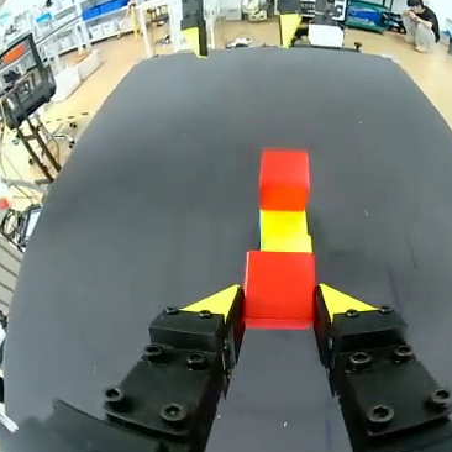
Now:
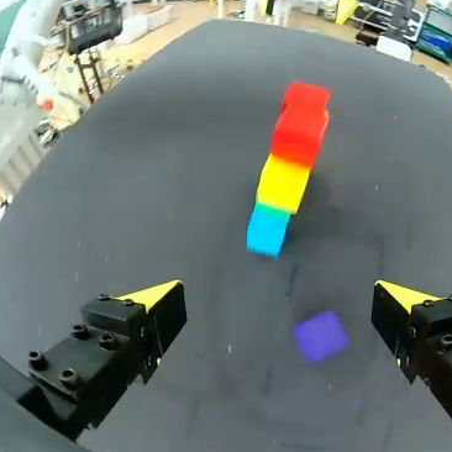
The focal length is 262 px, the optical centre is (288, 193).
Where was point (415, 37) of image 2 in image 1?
[343, 16]
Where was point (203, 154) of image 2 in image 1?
[178, 224]
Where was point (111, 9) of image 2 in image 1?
[40, 70]
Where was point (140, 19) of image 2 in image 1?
[70, 71]
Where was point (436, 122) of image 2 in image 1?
[397, 109]
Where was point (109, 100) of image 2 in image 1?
[62, 183]
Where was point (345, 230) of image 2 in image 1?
[346, 261]
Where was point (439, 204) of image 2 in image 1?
[425, 199]
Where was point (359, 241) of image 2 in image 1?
[363, 267]
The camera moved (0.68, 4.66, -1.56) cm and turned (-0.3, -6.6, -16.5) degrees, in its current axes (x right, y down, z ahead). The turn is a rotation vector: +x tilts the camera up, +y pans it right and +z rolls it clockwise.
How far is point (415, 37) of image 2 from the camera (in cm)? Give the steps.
In image 1: (343, 16)
Lens distortion: too large to triangulate
Depth ~ 291.9 cm
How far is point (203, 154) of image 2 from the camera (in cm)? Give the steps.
In image 1: (178, 224)
Lens distortion: too large to triangulate
Depth ~ 29.1 cm
